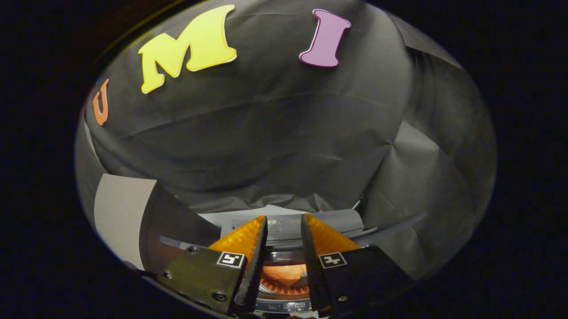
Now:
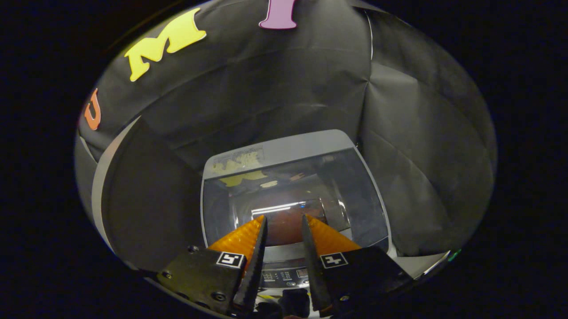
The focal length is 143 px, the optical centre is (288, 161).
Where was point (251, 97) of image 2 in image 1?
[270, 141]
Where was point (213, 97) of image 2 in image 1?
[231, 134]
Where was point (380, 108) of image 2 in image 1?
[393, 171]
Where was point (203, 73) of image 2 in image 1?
[224, 106]
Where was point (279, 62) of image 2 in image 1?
[309, 109]
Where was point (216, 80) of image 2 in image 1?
[237, 117]
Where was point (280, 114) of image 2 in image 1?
[295, 160]
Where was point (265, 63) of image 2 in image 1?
[294, 108]
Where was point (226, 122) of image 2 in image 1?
[239, 160]
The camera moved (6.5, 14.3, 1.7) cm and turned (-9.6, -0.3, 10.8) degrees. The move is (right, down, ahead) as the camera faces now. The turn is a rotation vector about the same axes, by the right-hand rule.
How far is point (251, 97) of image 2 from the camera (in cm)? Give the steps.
In image 1: (270, 141)
Lens distortion: too large to triangulate
Estimated depth ~ 54.5 cm
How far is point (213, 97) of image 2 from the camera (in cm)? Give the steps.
In image 1: (231, 134)
Lens distortion: too large to triangulate
Estimated depth ~ 47.0 cm
